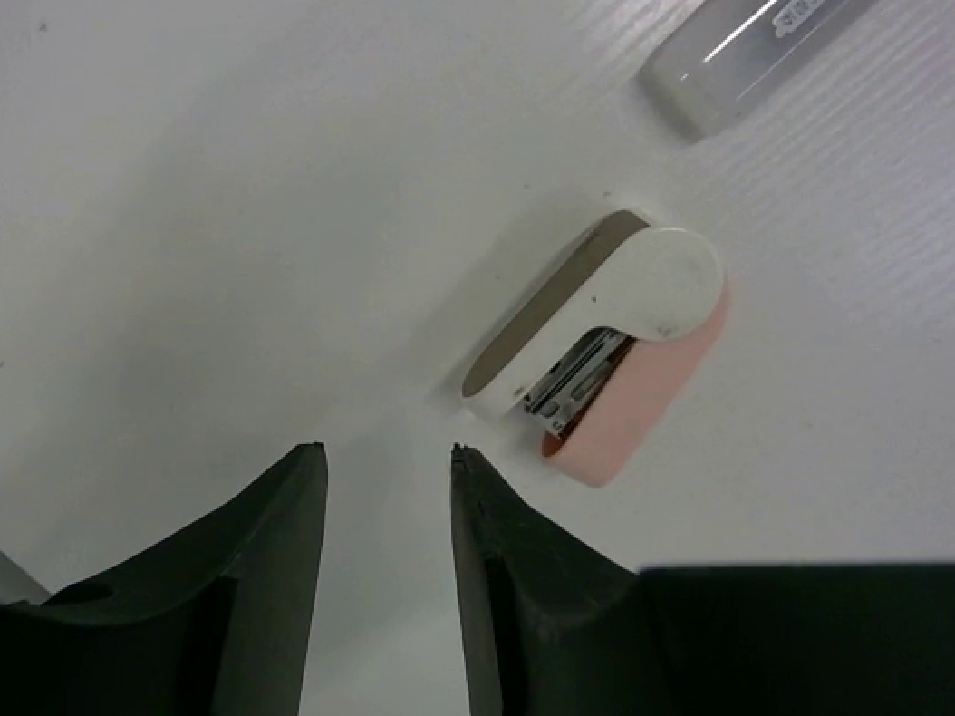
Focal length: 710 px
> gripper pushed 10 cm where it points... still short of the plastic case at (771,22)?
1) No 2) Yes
1
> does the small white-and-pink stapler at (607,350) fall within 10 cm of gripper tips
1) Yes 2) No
1
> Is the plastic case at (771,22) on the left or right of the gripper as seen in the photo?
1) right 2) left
1
